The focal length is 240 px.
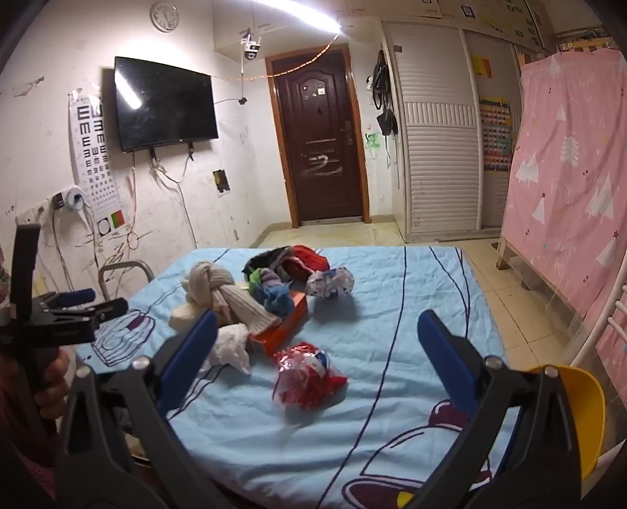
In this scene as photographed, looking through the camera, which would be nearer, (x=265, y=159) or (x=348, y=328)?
(x=348, y=328)

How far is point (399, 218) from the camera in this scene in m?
2.285

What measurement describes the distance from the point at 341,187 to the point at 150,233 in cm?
202.9

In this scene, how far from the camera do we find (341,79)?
211.8cm

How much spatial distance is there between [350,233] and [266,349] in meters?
2.296

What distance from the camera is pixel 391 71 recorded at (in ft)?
4.834

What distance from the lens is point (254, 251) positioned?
48.4 cm

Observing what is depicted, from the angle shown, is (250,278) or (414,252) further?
(414,252)

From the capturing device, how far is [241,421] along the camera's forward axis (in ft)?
0.521

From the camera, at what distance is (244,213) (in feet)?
7.429

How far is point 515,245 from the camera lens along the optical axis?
119.6 cm

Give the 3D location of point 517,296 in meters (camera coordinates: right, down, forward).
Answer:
(1.296, 0.325, 1.140)

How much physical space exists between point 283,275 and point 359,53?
2.607 metres

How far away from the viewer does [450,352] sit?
75mm

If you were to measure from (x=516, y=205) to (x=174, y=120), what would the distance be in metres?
2.242

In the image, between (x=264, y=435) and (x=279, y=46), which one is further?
(x=279, y=46)

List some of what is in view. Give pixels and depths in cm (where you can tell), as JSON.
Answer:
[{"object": "orange box", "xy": [280, 331], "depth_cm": 24.8}, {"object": "yellow bowl", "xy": [580, 415]}]

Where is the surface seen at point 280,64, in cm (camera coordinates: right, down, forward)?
(-40.4, -201.0, 207.1)
